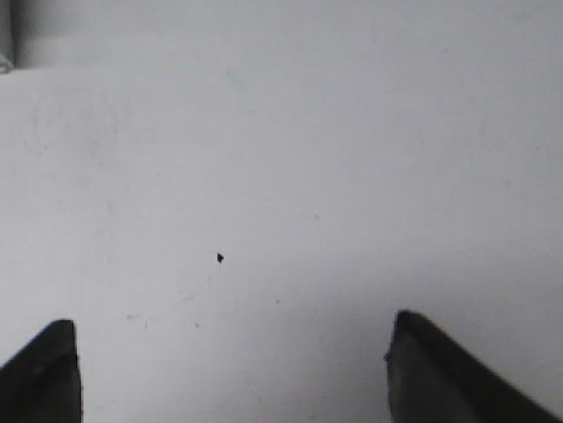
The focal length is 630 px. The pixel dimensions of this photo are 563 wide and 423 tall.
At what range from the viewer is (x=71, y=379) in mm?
103

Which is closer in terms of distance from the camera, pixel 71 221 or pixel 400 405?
pixel 400 405

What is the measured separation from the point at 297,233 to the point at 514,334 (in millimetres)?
135

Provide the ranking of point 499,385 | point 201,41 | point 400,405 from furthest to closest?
point 201,41
point 400,405
point 499,385

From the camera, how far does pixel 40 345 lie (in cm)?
10.0

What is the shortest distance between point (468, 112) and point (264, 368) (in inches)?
7.71

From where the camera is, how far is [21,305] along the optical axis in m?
0.334

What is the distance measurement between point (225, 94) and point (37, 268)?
145 millimetres

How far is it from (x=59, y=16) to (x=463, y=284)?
0.283 m

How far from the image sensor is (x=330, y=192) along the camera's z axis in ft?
1.221

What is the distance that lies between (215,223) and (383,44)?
153 mm

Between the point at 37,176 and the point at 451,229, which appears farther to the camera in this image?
the point at 451,229

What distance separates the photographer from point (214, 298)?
1.151ft

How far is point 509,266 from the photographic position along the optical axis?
0.380 m

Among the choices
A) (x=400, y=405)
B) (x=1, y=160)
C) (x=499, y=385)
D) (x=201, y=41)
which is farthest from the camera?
(x=201, y=41)

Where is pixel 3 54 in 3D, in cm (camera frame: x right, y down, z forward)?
(-15.1, -8.5, 33.3)

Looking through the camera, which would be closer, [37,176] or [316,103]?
[37,176]

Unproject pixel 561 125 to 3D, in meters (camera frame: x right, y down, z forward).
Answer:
(0.170, -0.053, 0.402)

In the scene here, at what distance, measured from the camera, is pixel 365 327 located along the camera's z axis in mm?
362

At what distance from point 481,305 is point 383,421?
0.282 ft

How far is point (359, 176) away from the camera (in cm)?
37.7

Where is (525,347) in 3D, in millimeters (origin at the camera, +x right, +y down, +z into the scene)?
(136, 76, 373)

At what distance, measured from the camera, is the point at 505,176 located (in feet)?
1.281
